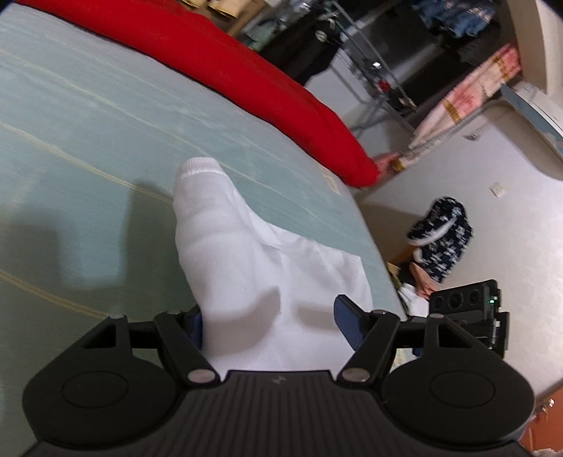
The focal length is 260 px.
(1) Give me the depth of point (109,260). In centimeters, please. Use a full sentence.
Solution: The depth of point (109,260) is 19.5 cm.
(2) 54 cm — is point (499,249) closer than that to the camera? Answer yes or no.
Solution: No
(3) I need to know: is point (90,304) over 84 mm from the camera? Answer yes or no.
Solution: Yes
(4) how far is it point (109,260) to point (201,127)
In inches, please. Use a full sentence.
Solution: The vector from point (109,260) to point (201,127) has a length of 13.6 in.
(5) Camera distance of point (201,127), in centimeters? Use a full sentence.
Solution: The range from the camera to point (201,127) is 45.3 cm.
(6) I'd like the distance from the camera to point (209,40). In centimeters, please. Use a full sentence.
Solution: Point (209,40) appears at a camera distance of 53.8 cm.
